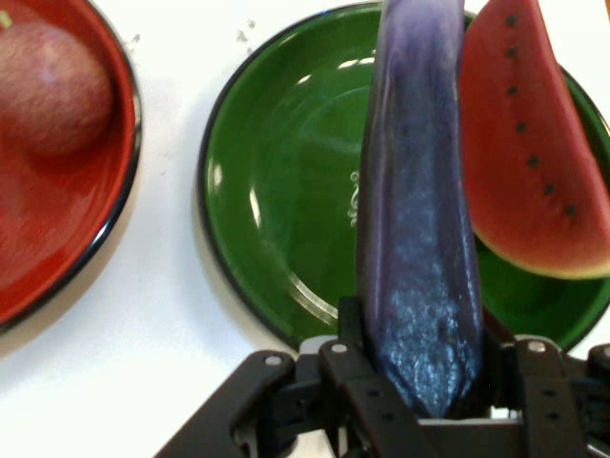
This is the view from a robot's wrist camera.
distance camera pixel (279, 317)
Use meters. 0.282
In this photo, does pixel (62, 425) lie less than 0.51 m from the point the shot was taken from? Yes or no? Yes
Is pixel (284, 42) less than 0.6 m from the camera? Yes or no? Yes
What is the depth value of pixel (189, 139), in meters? 0.326
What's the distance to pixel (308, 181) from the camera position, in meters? 0.323
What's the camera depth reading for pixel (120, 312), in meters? 0.293
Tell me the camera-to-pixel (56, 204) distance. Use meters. 0.303
